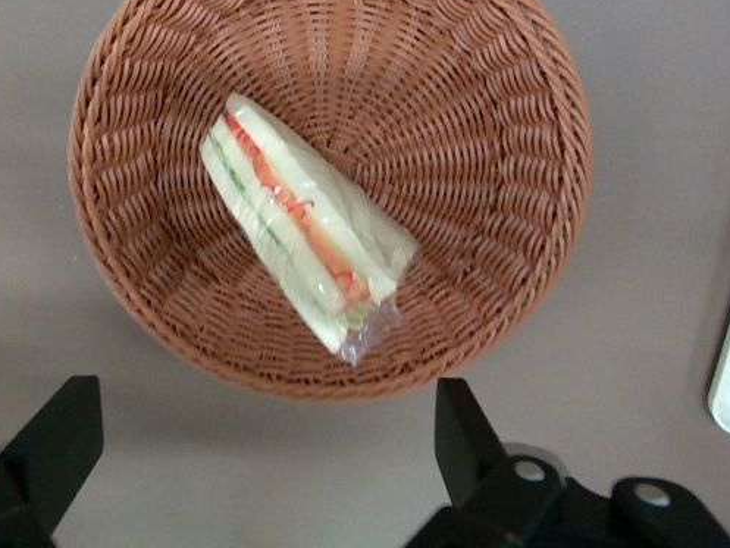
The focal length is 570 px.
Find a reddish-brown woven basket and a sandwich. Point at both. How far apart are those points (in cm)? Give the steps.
Reddish-brown woven basket: at (134, 63), depth ≈ 31.3 cm
Sandwich: at (303, 224), depth ≈ 28.5 cm
Difference across the image ≈ 12.8 cm
Depth difference = 31.3 − 28.5 = 2.8 cm
Total distance = √(difference across the image² + depth difference²) = √(12.8² + 2.8²) = 13.1 cm
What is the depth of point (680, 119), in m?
0.359
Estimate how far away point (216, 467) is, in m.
0.464
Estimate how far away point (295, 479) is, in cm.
46.8
